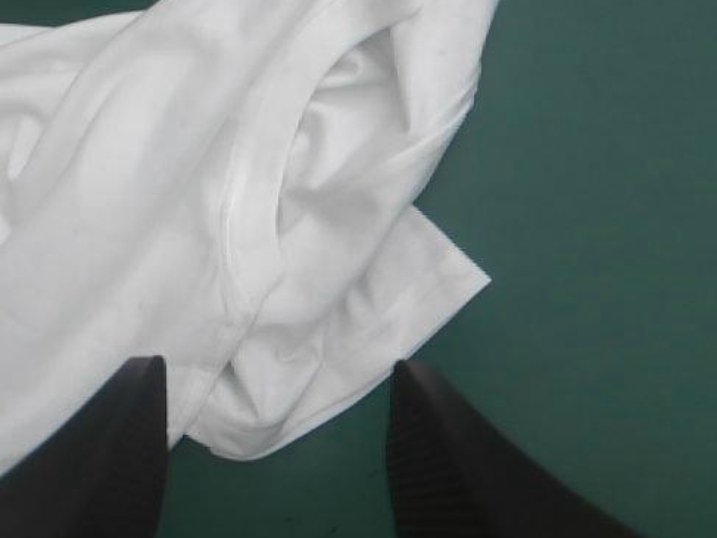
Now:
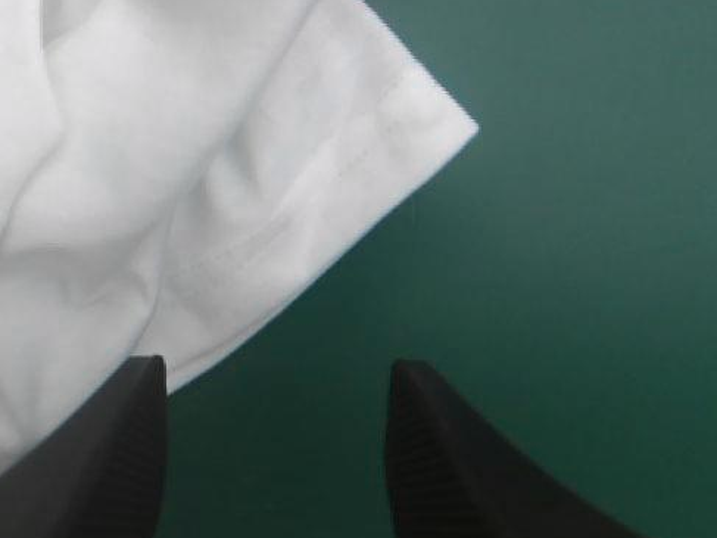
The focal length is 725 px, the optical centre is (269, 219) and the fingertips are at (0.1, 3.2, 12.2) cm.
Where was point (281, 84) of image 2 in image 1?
[385, 255]
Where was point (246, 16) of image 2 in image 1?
[368, 223]
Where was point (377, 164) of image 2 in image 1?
[437, 296]
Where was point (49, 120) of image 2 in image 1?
[279, 264]
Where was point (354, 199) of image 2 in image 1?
[425, 314]
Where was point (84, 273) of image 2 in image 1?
[287, 343]
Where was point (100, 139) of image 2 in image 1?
[300, 277]
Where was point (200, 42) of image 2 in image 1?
[347, 234]
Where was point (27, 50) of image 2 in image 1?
[270, 238]
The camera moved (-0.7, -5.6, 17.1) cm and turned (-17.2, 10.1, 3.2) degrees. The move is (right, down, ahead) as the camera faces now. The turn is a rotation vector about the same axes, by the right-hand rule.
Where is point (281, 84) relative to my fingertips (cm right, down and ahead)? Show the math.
In image 1: (385, 255)
Lens distortion: small
With the camera's turn undone = (385, 255) rotated by (17.2, -10.1, -3.2) degrees = (253, 31)
Disparity in y = 31 - 84 = -53 px
Pixels from centre = 31 - 219 = -188 px
Depth = (focal length × move down - pixels from centre × move ahead) / disparity = (725 × (-5.6) - (-188) × 17.1) / (-53) = (-4060 - (-3214.8)) / (-53) = -845.2 / (-53) = 15.9 cm
Right of the camera = (x - centre x) × depth / focal length = (281 - 269) × 15.9 / 725 = 0.3 cm
Down from the camera = (y - centre y) × depth / focal length = (84 - 219) × 15.9 / 725 = -3.0 cm
Offset = (right, down, depth) - fingertips = (0.3, -3.0, 15.9) - (0.1, 3.2, 12.2) = (0.2, -6.2, 3.7) cm
Between the fingers? no
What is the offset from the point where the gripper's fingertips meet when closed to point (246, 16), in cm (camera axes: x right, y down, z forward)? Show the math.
In image 1: (368, 223)
Lens distortion: small
With the camera's turn undone = (368, 223) rotated by (17.2, -10.1, -3.2) degrees = (234, -3)
Disparity in y = -3 - 16 = -19 px
Pixels from centre = -3 - 219 = -222 px
Depth = (focal length × move down - pixels from centre × move ahead) / disparity = (725 × (-5.6) - (-222) × 17.1) / (-19) = (-4060 - (-3796.2)) / (-19) = -263.8 / (-19) = 13.9 cm
Right of the camera = (x - centre x) × depth / focal length = (246 - 269) × 13.9 / 725 = -0.4 cm
Down from the camera = (y - centre y) × depth / focal length = (16 - 219) × 13.9 / 725 = -3.9 cm
Offset = (right, down, depth) - fingertips = (-0.4, -3.9, 13.9) - (0.1, 3.2, 12.2) = (-0.5, -7.1, 1.7) cm
Between the fingers? no
